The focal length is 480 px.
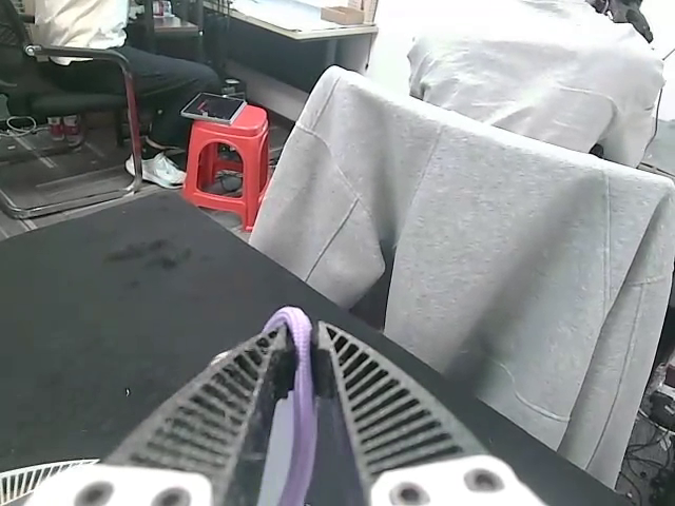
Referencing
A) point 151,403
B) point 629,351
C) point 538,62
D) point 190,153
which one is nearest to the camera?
point 151,403

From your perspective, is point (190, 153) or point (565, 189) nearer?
point (565, 189)

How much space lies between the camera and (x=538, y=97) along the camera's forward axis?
32.26 inches

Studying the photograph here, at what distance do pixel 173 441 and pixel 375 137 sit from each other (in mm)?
605

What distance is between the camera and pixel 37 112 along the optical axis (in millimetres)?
1749

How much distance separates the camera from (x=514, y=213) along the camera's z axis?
58.4 centimetres

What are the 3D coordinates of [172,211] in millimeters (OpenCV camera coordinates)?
(-255, -59, 772)

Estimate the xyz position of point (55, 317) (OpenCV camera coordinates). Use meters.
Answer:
(-0.321, 0.082, 0.558)

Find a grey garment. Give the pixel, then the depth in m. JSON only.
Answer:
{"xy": [474, 241], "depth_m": 0.616}

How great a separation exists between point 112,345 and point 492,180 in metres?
0.484

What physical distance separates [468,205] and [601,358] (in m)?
0.261

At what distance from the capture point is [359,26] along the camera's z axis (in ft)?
7.683

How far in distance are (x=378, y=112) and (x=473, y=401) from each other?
0.380m

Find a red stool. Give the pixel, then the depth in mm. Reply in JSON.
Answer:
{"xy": [224, 132], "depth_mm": 1795}

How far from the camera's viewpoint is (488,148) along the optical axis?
1.864ft

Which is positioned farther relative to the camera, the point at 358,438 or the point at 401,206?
the point at 401,206

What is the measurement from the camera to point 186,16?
7.047 ft

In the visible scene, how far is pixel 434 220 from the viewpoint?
63.5cm

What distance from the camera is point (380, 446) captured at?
3.60 inches
